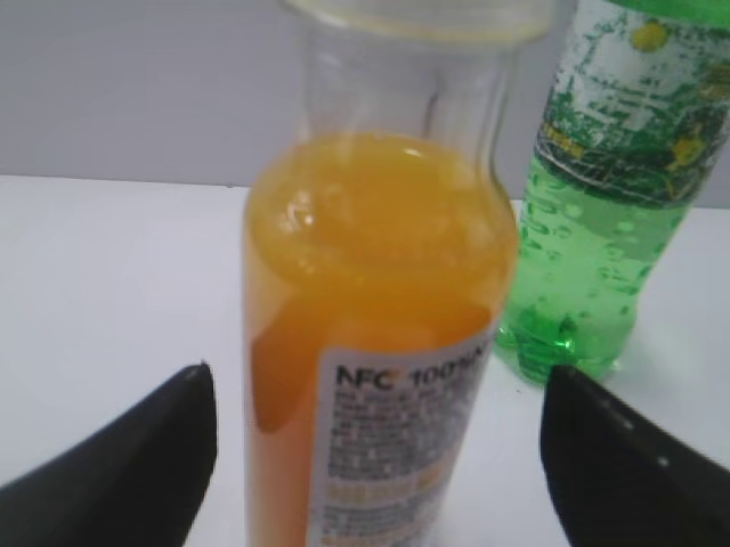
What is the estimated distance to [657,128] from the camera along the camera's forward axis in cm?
18.1

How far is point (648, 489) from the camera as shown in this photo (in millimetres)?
78

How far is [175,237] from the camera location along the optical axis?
30.0 centimetres

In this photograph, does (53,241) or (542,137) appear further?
(53,241)

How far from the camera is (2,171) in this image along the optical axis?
336 mm

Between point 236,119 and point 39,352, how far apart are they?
0.562 ft

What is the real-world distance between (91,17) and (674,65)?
27.6 centimetres

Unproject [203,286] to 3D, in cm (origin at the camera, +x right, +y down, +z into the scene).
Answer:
(-7.9, 1.4, 27.0)

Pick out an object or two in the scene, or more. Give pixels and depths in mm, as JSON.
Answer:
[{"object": "tall green bottle", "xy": [610, 194], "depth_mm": 199}]

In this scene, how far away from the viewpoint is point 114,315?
24.7 cm

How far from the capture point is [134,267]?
0.275 m

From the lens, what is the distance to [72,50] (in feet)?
0.994

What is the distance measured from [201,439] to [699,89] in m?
0.170

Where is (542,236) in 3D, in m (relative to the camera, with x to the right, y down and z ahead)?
(0.071, -0.008, 0.228)

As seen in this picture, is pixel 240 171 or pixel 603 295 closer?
pixel 603 295

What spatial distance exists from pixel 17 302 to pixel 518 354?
22.0cm

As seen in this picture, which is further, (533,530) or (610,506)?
(533,530)

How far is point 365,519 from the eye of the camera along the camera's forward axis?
11.7 centimetres
